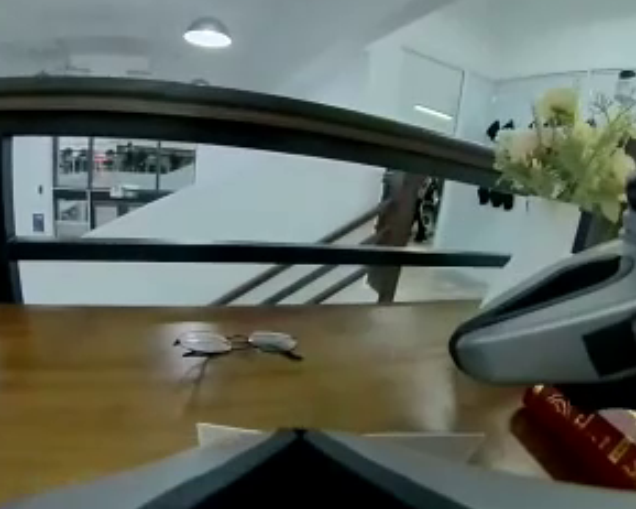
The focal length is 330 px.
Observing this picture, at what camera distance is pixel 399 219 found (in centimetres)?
217.5

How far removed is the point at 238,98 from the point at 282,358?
1.109 ft

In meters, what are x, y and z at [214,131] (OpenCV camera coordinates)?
(-0.137, -0.168, 0.421)

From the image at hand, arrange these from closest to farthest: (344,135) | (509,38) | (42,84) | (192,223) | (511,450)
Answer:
1. (511,450)
2. (42,84)
3. (344,135)
4. (192,223)
5. (509,38)

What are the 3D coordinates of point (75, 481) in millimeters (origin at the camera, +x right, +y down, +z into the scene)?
(-142, 134, 141)

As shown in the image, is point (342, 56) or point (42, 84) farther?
point (342, 56)

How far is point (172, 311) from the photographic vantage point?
1.227 feet

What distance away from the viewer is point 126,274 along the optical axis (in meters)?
1.666

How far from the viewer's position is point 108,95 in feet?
1.150

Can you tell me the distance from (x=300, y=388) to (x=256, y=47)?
4.889 metres

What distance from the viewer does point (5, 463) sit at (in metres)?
0.131

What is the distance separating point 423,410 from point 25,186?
676.5 cm

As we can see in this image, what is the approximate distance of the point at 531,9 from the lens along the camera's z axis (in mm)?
2570

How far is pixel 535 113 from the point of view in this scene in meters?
0.291

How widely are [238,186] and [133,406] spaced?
6.350ft

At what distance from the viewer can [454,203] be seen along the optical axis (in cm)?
381.3

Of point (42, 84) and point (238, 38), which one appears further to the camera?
point (238, 38)

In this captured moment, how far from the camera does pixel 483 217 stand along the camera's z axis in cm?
365.8

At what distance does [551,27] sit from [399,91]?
5.449 feet

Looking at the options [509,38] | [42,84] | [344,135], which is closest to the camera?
[42,84]

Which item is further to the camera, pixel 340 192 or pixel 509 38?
pixel 509 38

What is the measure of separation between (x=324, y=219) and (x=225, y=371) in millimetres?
1951

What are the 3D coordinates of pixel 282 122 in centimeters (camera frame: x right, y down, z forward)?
(-4.7, -18.5, 44.6)
